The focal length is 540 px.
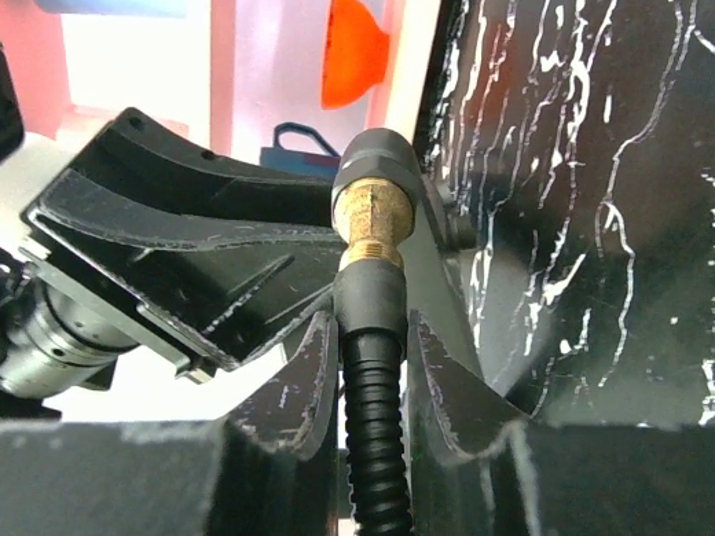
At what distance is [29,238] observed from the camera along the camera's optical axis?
0.196 meters

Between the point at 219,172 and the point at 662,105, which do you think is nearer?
the point at 662,105

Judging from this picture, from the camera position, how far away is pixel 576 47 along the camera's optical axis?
0.221 meters

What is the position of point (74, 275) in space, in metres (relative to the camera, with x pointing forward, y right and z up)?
(0.207, -0.106, -0.003)

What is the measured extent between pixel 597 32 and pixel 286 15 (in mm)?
483

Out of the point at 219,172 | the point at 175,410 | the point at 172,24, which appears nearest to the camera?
the point at 219,172

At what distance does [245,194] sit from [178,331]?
6.3 cm

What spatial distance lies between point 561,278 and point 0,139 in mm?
228

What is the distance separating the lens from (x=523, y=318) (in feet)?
0.842

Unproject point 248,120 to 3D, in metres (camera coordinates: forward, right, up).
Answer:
(0.657, -0.132, 0.180)

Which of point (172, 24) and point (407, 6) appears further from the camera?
point (172, 24)

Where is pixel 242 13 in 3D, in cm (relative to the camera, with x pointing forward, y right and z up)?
(60.8, -13.0, 29.0)

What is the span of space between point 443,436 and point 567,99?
20.1cm

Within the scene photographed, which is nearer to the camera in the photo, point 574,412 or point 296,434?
point 296,434

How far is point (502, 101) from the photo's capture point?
0.982 feet

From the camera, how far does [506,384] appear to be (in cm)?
27.0

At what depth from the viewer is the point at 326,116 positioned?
656mm

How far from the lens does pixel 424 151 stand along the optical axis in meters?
0.464

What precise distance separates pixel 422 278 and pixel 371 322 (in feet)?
0.258

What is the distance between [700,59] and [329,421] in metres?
0.152

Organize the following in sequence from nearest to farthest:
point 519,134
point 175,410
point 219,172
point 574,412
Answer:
point 574,412 → point 219,172 → point 519,134 → point 175,410

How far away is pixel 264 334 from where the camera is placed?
230 mm

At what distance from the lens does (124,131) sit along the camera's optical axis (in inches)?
8.91
